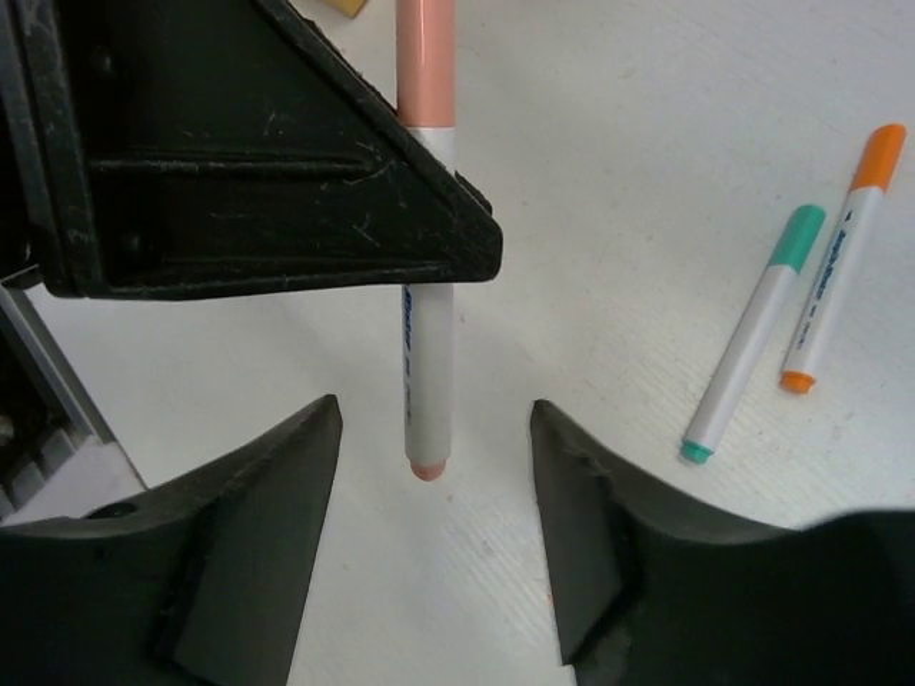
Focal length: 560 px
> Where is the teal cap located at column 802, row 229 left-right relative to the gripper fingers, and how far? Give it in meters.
right by 0.156 m
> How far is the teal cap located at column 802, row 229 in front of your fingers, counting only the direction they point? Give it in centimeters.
11.3 cm
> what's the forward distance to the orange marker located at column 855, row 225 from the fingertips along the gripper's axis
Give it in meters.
0.110 m
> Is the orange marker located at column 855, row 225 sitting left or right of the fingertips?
right
